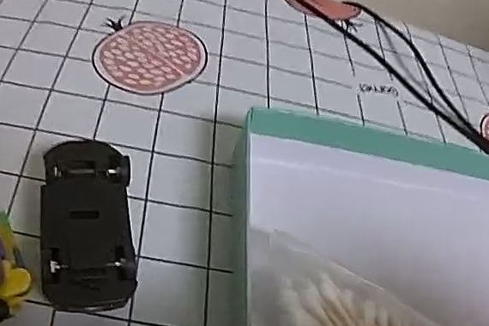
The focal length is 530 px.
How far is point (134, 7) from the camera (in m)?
0.311
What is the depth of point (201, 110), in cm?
27.0
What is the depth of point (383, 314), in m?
0.193
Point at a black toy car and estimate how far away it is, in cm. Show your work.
Pixel: (86, 220)
Endpoints: (41, 226), (130, 225)
Span in the image = sqrt((130 - 41)**2 + (226 - 225)**2) = 89 px
Physical span ~ 3.3 cm
Distance from the camera = focal length * physical span / span in the image = 530 * 3.3 / 89 = 19.7 cm
